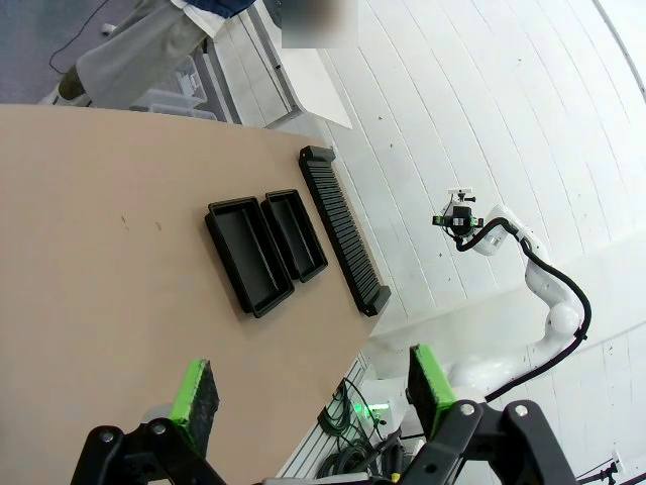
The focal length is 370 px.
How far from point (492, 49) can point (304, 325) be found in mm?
1948

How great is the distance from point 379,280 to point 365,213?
1098mm

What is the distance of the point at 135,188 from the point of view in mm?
447

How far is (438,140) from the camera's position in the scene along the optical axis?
1.99 metres

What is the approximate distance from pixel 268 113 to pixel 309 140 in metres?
1.47

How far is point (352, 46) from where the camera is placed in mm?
2075

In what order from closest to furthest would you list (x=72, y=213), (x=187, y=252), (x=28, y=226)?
(x=28, y=226) < (x=72, y=213) < (x=187, y=252)

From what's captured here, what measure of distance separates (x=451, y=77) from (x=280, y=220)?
168.3cm

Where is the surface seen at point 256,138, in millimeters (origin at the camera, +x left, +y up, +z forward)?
(146, 244, 792)

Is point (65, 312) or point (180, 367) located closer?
point (65, 312)

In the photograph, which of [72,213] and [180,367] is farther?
[180,367]

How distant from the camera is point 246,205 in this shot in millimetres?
639

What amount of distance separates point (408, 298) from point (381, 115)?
1120mm

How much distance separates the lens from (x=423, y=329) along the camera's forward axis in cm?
207.8

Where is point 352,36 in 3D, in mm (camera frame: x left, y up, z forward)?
(-200, 1337, 2057)

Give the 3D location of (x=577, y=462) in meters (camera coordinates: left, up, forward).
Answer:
(-1.884, -1.579, 1.852)

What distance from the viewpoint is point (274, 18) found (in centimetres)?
126.3

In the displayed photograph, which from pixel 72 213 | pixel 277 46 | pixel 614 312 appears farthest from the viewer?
pixel 614 312

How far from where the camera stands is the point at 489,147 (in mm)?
1866

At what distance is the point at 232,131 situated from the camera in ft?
2.34

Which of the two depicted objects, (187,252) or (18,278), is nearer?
(18,278)

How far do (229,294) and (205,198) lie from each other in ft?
0.53

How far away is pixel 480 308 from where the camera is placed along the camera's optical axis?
1936mm
